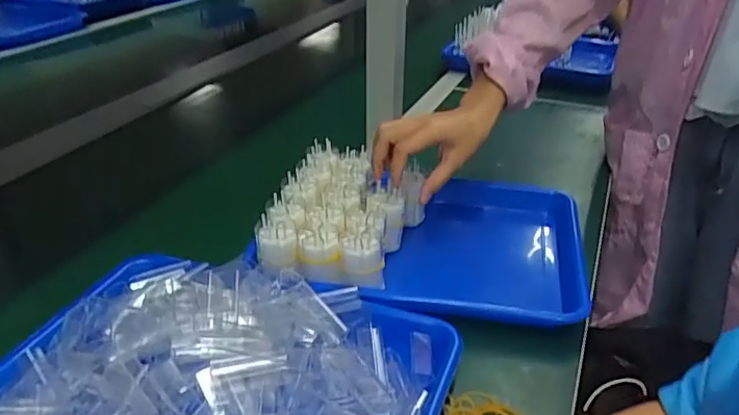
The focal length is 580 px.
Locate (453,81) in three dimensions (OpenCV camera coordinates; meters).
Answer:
(0.157, -0.228, 1.112)

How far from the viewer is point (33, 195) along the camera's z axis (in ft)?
3.026

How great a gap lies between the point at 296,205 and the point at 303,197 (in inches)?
0.87

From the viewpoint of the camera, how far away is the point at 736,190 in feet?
2.267

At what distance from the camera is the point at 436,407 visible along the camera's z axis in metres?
0.410

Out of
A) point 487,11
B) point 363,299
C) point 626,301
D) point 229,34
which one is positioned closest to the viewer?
point 363,299

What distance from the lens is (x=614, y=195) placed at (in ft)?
2.568

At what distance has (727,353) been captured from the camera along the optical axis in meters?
0.319

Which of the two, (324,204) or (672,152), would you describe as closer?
(324,204)

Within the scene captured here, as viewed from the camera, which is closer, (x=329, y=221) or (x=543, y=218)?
(x=329, y=221)

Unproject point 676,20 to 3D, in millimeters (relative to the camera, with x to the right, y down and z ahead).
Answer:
(338, -203, 661)

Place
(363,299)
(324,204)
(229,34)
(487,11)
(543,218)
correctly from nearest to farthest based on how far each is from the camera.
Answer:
(363,299), (324,204), (543,218), (487,11), (229,34)

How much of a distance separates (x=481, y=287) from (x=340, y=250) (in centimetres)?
24.0

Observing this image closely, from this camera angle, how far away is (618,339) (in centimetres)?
81.3

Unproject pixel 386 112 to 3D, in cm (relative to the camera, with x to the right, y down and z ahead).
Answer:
(4.3, -22.1, 144.0)

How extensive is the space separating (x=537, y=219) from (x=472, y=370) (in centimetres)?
27.0

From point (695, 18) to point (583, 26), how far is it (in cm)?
11.9

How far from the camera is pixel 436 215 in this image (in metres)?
0.698

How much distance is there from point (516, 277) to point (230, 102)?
3.264 feet

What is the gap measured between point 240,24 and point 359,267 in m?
1.778

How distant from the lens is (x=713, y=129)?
2.201ft

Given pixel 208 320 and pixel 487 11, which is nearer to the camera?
pixel 208 320

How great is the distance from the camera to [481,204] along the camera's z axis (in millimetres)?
703
